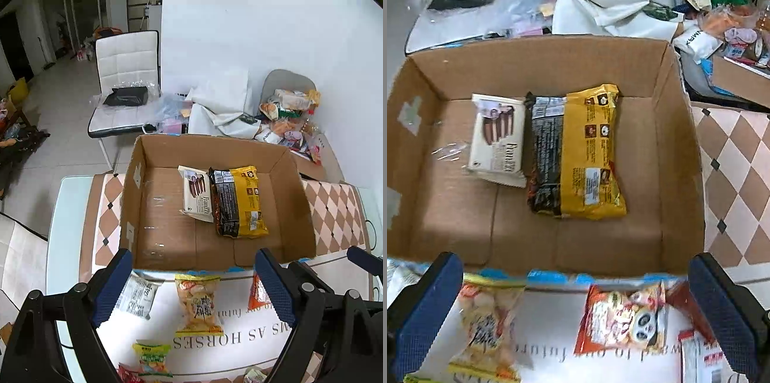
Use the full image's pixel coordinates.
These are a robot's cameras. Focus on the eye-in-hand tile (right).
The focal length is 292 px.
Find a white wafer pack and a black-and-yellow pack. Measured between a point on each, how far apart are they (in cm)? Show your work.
White wafer pack: at (499, 138), depth ≈ 33.0 cm
Black-and-yellow pack: at (576, 156), depth ≈ 30.6 cm
Difference across the image ≈ 9.3 cm
Depth difference = 33.0 − 30.6 = 2.4 cm
Straight-line distance = √(difference across the image² + depth difference²) = √(9.3² + 2.4²) = 9.6 cm
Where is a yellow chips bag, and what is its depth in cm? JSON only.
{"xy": [487, 330], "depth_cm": 25.8}
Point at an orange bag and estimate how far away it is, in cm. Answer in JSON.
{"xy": [620, 317], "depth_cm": 25.9}
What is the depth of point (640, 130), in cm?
35.3
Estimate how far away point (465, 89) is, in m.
0.369
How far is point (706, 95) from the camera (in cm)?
72.5
